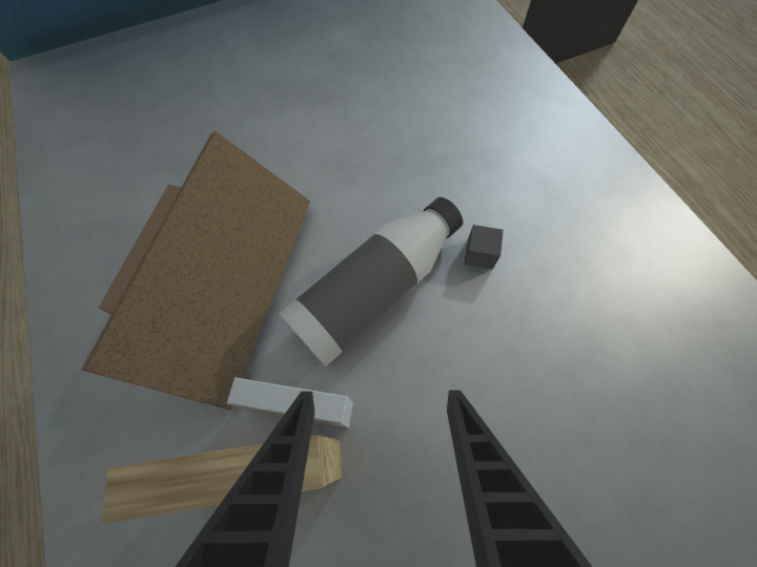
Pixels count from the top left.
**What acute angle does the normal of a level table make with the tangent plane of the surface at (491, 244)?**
90 degrees

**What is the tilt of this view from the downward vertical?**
24 degrees

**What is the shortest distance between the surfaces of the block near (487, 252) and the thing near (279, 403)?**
139 mm

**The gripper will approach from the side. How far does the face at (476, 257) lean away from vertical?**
0 degrees

